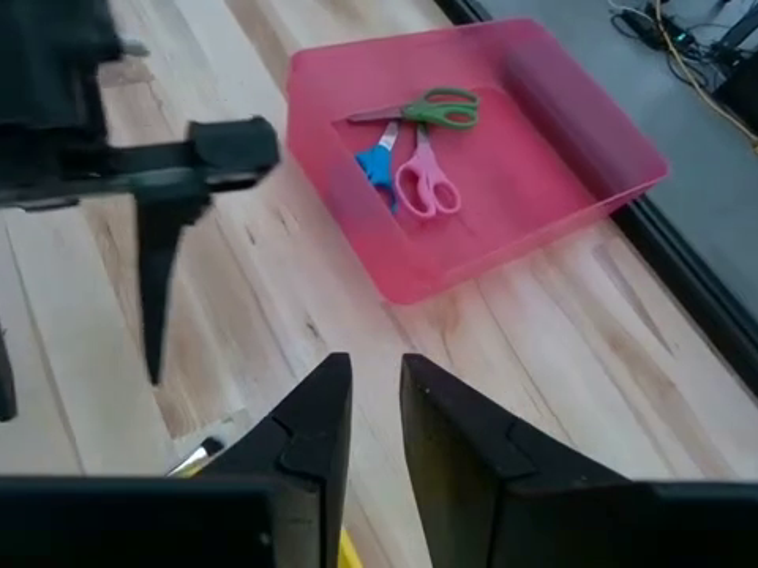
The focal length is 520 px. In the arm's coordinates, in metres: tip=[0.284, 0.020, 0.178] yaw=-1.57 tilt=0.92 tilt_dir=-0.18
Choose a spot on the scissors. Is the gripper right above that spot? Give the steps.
Scissors: at (422, 163)
Going straight down, the gripper lands at: (264, 504)
Gap right in the picture ~ 0.105 m
Gap up in the picture ~ 0.254 m
Picture right, in the arm's axes = (cos(yaw), sin(yaw)) = (cos(-1.57), sin(-1.57)) = (0.001, -1.000)
Picture up, in the arm's axes = (-sin(yaw), cos(yaw)) = (1.000, 0.001)
Move = gap right * picture right + gap up * picture up = 0.105 * (0.001, -1.000) + 0.254 * (1.000, 0.001) = (0.254, -0.105) m
New position = tip + move = (0.284, 0.020) + (0.254, -0.105) = (0.538, -0.085) m
Distance to move = sqrt(0.254**2 + (-0.105)**2) = 0.275 m
Lined up (within 0.02 m)? 0.275 >= 0.02, so no
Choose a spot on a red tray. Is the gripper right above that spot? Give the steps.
Red tray: at (487, 221)
Going straight down, the gripper lands at: (264, 504)
Gap right in the picture ~ 0.164 m
Gap up in the picture ~ 0.217 m
Picture right, in the arm's axes = (cos(yaw), sin(yaw)) = (cos(-1.57), sin(-1.57)) = (0.001, -1.000)
Picture up, in the arm's axes = (-sin(yaw), cos(yaw)) = (1.000, 0.001)
Move = gap right * picture right + gap up * picture up = 0.164 * (0.001, -1.000) + 0.217 * (1.000, 0.001) = (0.217, -0.164) m
New position = tip + move = (0.284, 0.020) + (0.217, -0.164) = (0.501, -0.144) m
Distance to move = sqrt(0.217**2 + (-0.164)**2) = 0.272 m
Lined up (within 0.02 m)? 0.272 >= 0.02, so no
